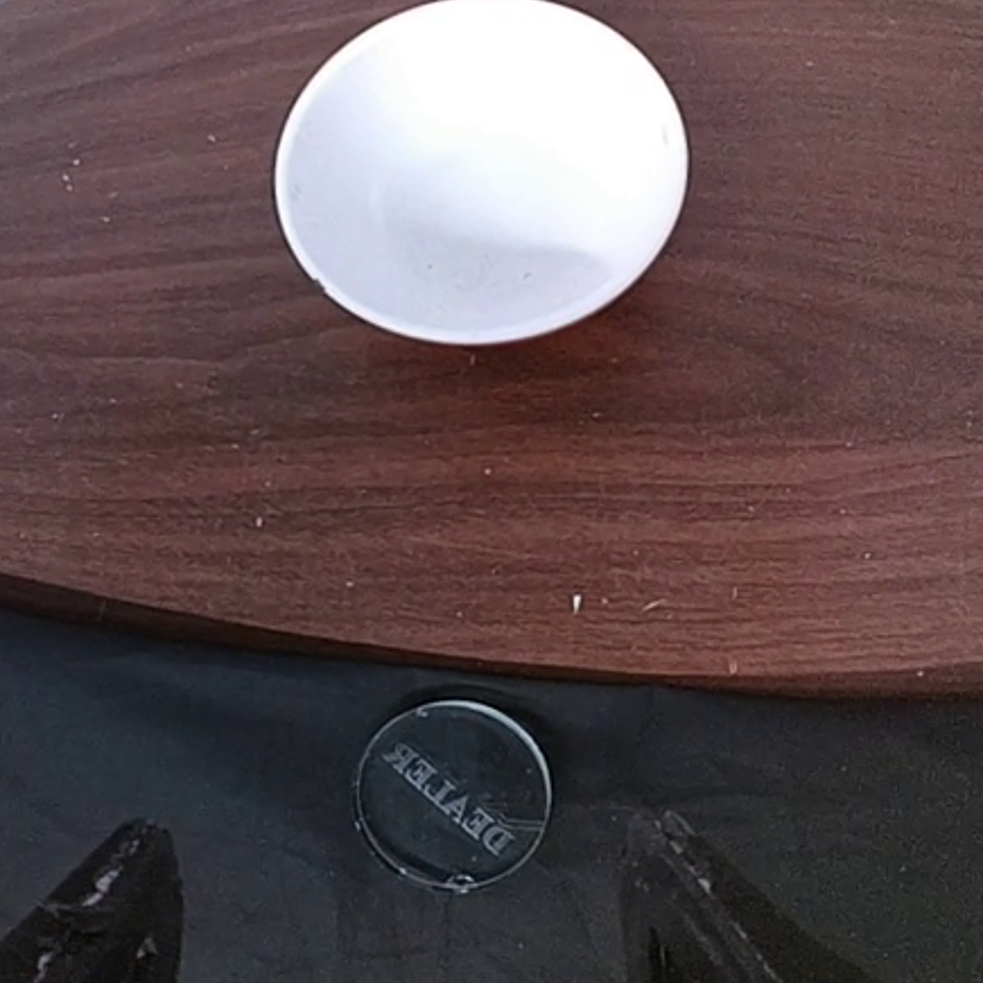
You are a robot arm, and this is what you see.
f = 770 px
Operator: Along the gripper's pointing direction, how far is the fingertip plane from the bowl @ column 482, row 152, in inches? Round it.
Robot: 8 inches.
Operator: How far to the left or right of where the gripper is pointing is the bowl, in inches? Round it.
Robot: Right by 1 inch.
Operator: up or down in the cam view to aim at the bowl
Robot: Up.
